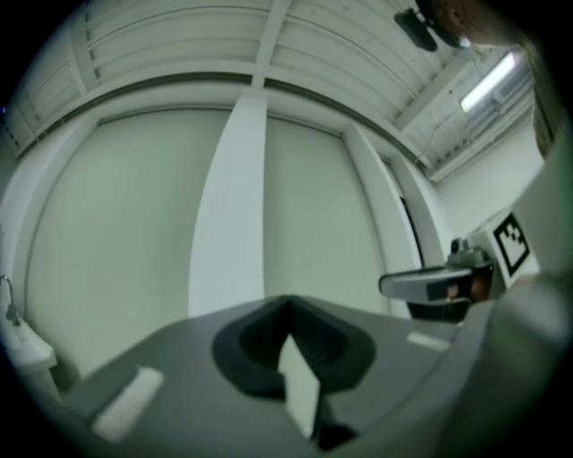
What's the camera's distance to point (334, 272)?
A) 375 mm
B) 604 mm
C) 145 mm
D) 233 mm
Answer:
B
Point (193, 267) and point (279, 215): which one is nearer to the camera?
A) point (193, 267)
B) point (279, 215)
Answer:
A
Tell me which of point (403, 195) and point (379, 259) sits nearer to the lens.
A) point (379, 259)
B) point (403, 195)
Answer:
A
